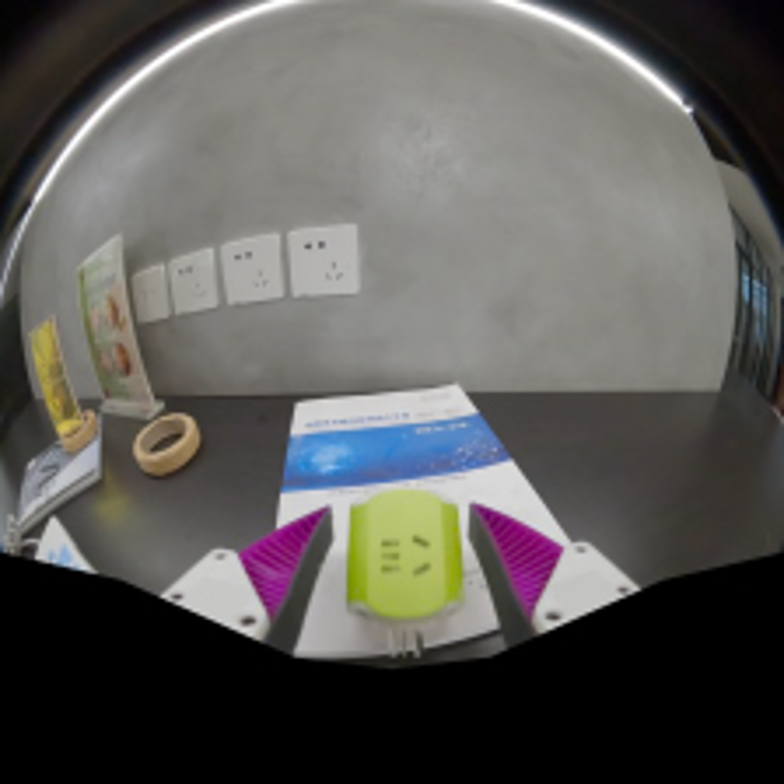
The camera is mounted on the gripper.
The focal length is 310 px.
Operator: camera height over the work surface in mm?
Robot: 213
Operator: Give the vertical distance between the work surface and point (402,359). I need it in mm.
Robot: 52
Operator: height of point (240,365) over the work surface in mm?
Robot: 51
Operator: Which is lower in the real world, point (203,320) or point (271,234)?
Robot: point (203,320)
